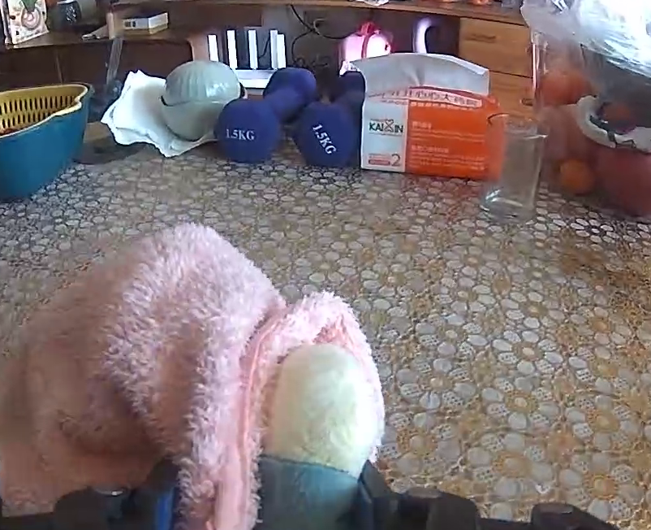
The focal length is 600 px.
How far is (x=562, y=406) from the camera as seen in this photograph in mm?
315

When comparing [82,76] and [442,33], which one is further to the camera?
[82,76]

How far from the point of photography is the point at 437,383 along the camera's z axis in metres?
0.331

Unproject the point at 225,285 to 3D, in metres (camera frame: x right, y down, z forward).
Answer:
(-0.024, 0.005, 0.143)

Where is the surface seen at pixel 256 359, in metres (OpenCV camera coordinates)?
(-0.015, 0.021, 0.131)

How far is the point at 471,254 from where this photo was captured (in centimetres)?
45.0

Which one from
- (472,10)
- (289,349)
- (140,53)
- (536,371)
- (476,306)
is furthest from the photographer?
(140,53)

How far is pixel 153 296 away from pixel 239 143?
453 mm

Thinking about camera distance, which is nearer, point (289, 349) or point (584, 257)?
point (289, 349)

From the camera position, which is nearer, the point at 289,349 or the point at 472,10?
the point at 289,349

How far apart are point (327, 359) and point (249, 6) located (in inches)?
78.80

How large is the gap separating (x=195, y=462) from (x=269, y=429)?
0.057 ft

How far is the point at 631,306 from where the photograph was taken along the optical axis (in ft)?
1.303

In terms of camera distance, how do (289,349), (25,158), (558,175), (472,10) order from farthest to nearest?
(472,10) → (558,175) → (25,158) → (289,349)

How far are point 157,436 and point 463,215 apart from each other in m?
0.420

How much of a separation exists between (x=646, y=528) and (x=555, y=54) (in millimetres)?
410

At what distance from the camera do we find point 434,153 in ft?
1.795

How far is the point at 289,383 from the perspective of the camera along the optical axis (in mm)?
129

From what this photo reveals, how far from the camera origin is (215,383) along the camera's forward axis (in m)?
0.121

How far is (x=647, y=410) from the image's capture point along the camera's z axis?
0.309 meters

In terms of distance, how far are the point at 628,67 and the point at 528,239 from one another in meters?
0.173

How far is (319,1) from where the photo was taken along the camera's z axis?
66.51 inches

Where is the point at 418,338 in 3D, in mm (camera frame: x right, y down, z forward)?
(57, 44, 364)
